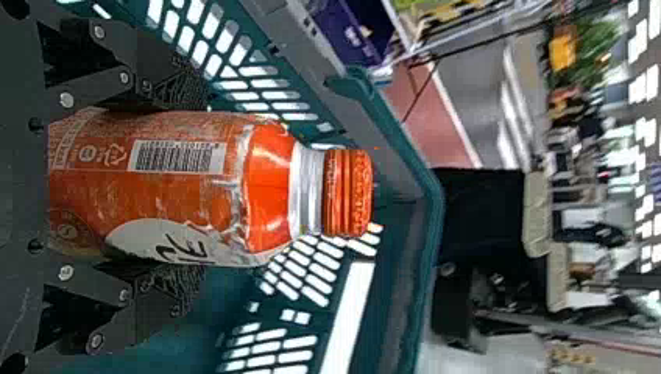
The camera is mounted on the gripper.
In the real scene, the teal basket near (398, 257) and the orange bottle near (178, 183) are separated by twenty-five centimetres, point to point.
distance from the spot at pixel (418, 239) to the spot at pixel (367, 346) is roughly eleven centimetres
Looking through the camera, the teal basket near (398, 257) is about thirty-three centimetres away.
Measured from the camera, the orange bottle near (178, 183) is thirteen centimetres away.
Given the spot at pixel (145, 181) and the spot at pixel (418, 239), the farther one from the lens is the spot at pixel (418, 239).
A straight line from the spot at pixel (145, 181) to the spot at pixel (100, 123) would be four centimetres long.
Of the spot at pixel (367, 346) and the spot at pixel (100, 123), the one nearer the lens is the spot at pixel (100, 123).
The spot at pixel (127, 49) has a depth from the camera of twelve centimetres.
